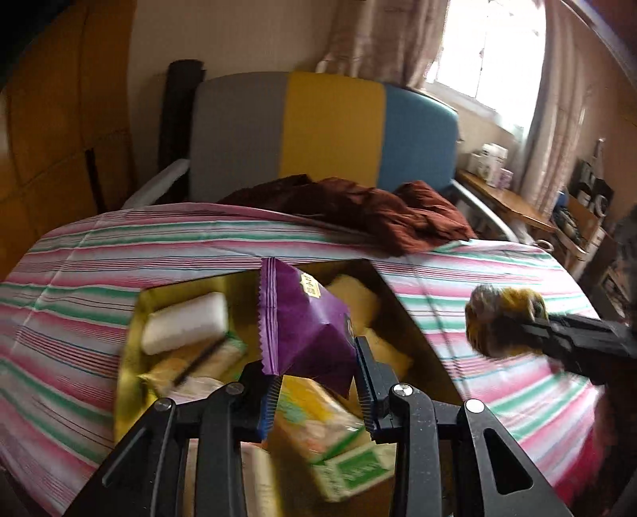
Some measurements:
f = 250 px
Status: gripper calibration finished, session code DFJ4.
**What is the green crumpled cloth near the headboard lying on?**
The crumpled cloth near the headboard is brown, not green, and it lies on the striped bedsheet.

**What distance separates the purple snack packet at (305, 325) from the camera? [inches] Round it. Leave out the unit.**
3

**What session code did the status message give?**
DFJ4

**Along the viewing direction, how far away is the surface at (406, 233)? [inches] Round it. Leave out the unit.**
16

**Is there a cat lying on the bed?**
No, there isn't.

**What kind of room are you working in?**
A bedroom

